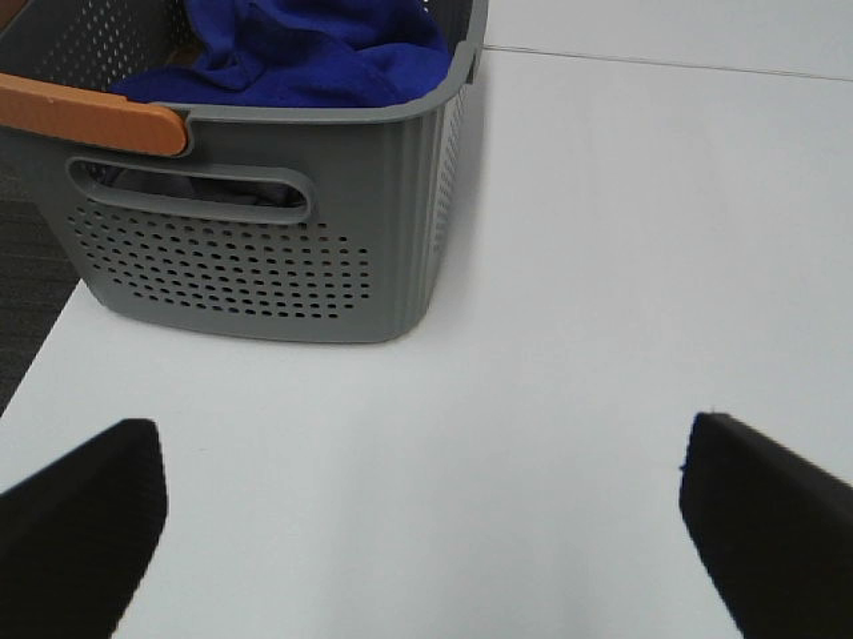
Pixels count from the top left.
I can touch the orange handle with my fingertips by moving 0.142 meters left, 0.042 meters up and 0.194 meters forward.
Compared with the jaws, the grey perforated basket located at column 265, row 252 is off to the left.
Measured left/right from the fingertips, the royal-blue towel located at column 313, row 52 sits 0.076 meters left.
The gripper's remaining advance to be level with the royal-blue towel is 0.424 meters.
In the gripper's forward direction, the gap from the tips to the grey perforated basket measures 0.241 meters.
